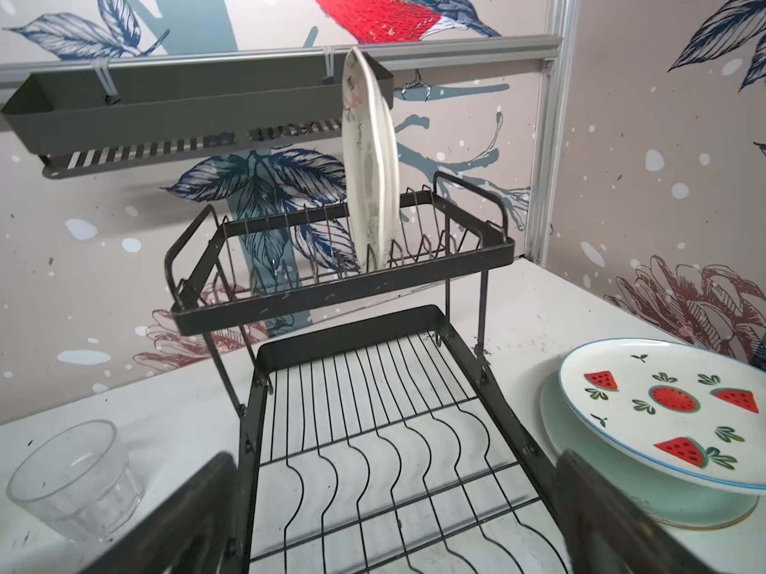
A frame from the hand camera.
(1) Give me the fingertip distance to the watermelon-patterned plate at pixel <679, 405>. In m, please. Answer in JSON.
Solution: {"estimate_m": 0.377}
(2) Move the end effector until it points at the pale green plate at pixel <686, 505> — how far in each direction, sideways and vertical? In m, please. Answer in JSON. Use signs: + is right and up.
Solution: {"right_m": 0.283, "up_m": -0.229}
(3) How far forward must the end effector still travel before its fingertips come level with the pale green plate at pixel <686, 505>? In m, please. Answer in JSON.
Solution: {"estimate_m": 0.120}
